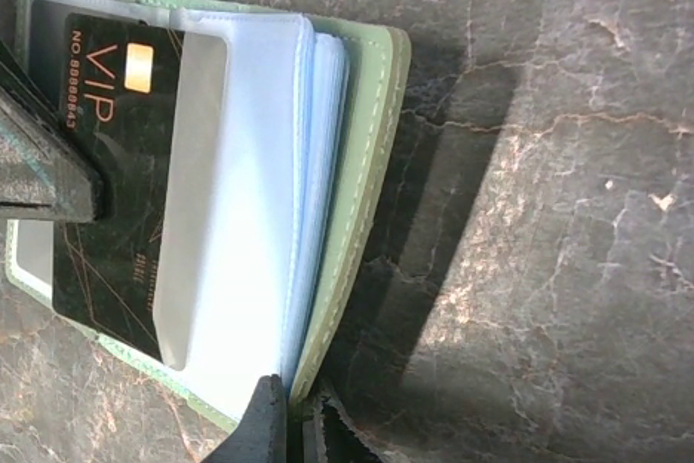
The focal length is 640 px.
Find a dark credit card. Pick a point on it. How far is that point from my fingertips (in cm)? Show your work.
Where the fingertips would meet: pixel (298, 389), depth ≈ 15.0 cm
Dark credit card: pixel (122, 55), depth ≈ 16.5 cm
Forward = object depth − fingertip depth = 16.5 − 15.0 = 1.5 cm
Right of the fingertips ≈ -4.6 cm
Down from the fingertips ≈ -8.4 cm
Straight-line distance = √(forward² + right² + down²) = √(1.5² + (-4.6)² + (-8.4)²) = 9.7 cm
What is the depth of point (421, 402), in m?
0.137
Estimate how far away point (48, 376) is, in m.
0.233
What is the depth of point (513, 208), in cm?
11.9
